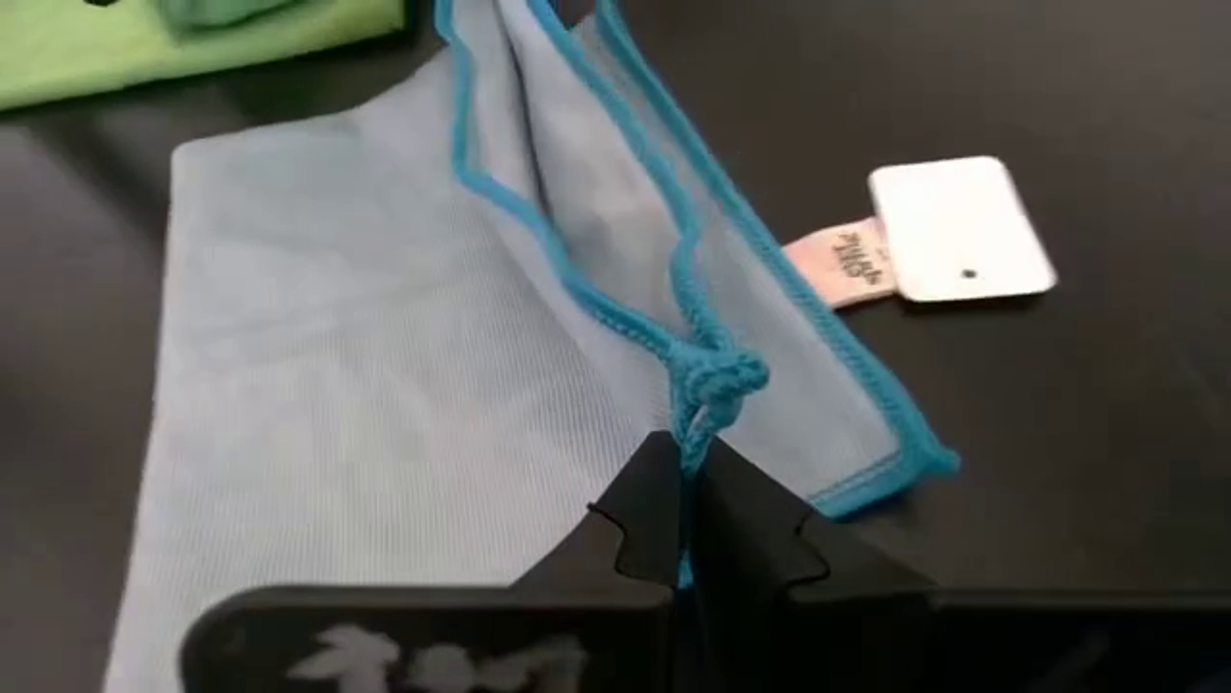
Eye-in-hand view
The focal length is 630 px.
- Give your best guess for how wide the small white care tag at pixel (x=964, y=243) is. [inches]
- 1.4 inches.
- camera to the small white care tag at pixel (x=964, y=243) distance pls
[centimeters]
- 16.0 centimeters.
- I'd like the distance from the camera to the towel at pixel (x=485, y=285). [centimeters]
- 17.7 centimeters.
